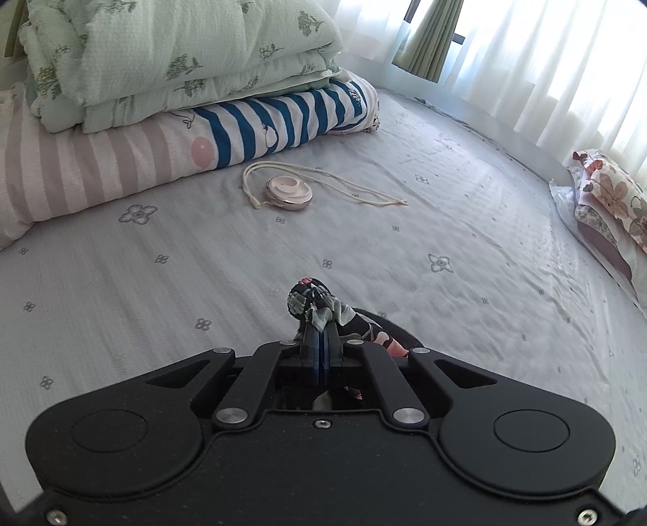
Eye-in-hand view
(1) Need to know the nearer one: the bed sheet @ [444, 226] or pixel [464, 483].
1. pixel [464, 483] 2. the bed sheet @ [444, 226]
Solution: 1
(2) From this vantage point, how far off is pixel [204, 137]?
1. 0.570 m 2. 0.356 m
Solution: 2
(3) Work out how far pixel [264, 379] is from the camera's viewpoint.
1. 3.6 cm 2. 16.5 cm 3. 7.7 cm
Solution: 3
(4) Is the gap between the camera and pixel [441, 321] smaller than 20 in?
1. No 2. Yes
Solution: 2
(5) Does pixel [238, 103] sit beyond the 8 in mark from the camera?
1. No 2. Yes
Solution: 2
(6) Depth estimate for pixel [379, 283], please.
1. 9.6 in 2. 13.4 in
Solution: 2
